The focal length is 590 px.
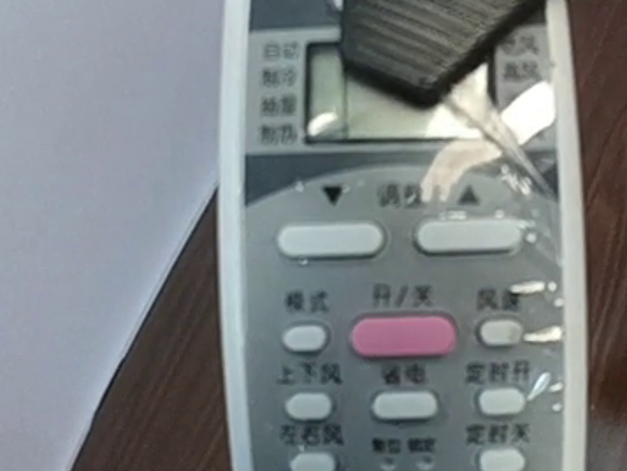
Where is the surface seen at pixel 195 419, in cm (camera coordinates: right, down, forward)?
(-10.4, 15.6, 48.6)

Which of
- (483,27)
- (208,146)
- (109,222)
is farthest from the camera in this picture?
(208,146)

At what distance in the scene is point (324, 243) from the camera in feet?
0.262

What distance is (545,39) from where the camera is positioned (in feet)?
0.240

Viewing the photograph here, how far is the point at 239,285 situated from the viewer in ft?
0.271

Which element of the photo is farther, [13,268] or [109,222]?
[109,222]

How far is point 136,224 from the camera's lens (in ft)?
2.088

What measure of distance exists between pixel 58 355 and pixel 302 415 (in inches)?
23.27

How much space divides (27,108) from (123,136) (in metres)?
0.112

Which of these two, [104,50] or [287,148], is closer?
[287,148]

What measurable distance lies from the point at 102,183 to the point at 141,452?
0.276 meters

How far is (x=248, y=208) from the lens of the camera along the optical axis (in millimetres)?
83

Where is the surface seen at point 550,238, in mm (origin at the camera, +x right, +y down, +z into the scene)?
(32, 0, 74)

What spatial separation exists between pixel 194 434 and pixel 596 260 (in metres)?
0.347

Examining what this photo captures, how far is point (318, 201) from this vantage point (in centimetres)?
8.0

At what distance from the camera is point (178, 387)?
52.1 centimetres

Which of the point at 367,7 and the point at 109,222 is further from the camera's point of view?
the point at 109,222

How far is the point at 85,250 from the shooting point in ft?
1.977

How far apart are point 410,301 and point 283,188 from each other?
23 mm

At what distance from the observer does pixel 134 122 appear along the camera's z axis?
619 mm

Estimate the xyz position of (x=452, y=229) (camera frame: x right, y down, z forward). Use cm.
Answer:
(1.8, -0.1, 7.6)

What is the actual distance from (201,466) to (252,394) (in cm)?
41.7

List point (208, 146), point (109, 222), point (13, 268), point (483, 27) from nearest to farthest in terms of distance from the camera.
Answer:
point (483, 27), point (13, 268), point (109, 222), point (208, 146)
